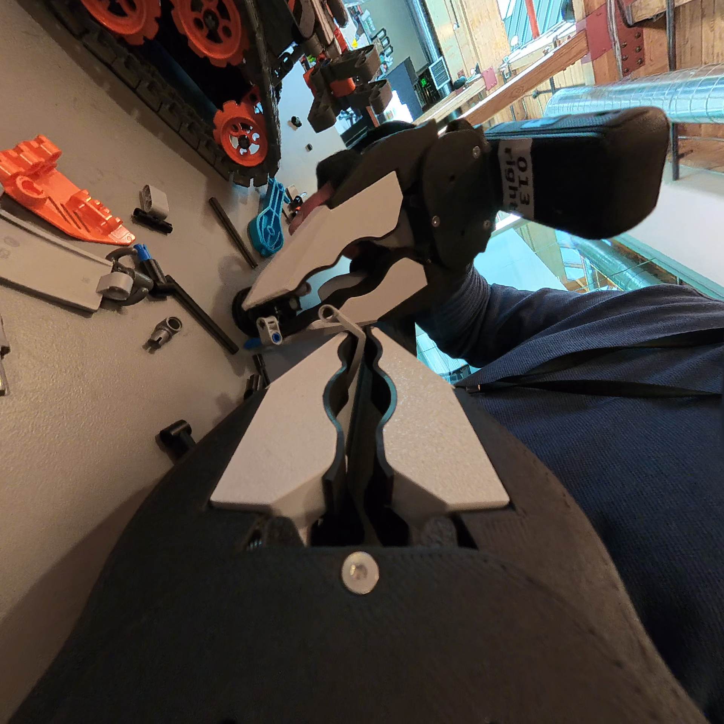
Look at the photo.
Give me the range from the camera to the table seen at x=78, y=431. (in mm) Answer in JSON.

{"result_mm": 97}

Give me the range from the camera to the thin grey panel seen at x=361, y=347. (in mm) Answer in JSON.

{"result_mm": 126}

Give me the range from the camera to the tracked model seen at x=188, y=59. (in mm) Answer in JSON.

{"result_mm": 190}

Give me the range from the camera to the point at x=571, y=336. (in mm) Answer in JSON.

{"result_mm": 330}

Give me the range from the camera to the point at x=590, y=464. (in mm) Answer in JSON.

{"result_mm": 236}

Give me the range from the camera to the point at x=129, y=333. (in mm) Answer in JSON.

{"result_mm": 121}

